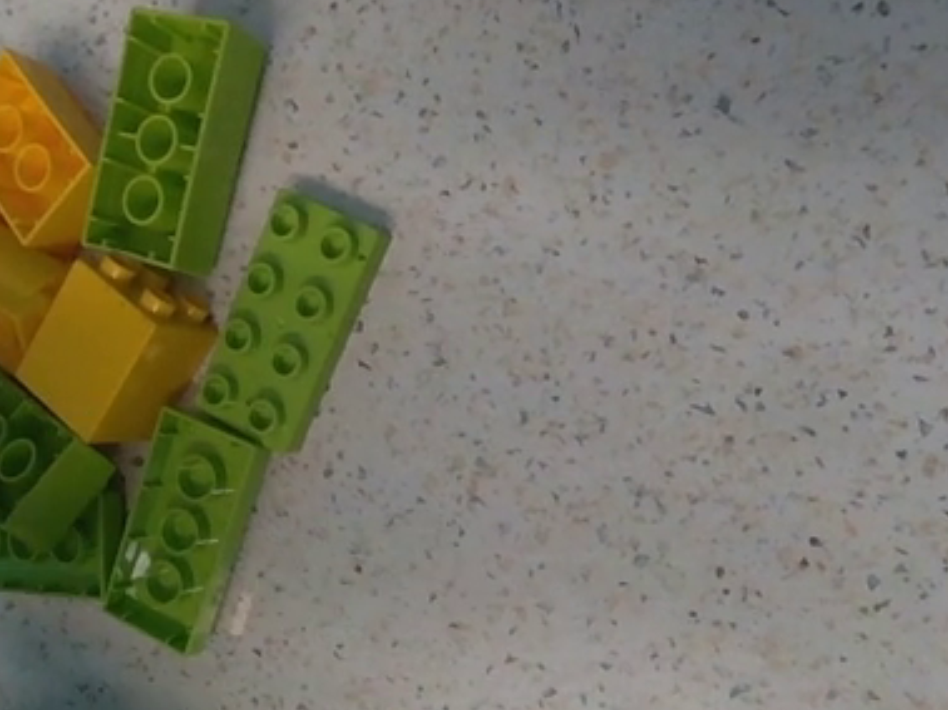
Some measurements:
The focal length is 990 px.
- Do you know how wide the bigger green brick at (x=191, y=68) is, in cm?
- I'd put it at 3.7 centimeters.
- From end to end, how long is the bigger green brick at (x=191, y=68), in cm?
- Looks like 6.3 centimeters.
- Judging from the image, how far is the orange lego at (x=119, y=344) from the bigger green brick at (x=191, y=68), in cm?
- My estimate is 7.4 centimeters.
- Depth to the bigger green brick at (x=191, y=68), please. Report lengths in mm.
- I'd say 254 millimeters.
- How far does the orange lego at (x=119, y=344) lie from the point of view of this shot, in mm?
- 256 millimeters, roughly.
